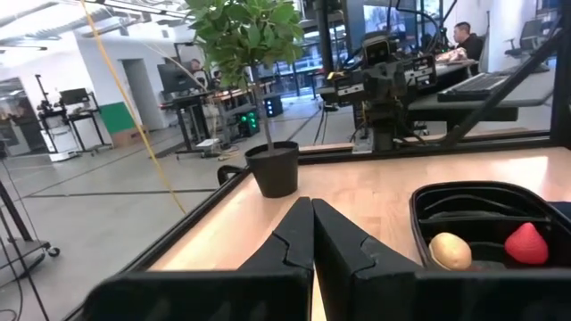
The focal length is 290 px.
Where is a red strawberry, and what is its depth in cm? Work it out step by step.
Position in the image: (526, 245)
Endpoints: (516, 259), (541, 237)
Span in pixels = sqrt((541 - 516)^2 + (259 - 237)^2) = 33 px
True span: about 3.5 cm
Distance = focal length * true span / span in pixels = 290 * 3.5 / 33 = 30.8 cm
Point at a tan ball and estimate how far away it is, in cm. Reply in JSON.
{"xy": [451, 252], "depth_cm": 31.6}
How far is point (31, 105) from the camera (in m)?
5.643
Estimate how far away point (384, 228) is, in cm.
44.6
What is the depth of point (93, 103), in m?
6.010
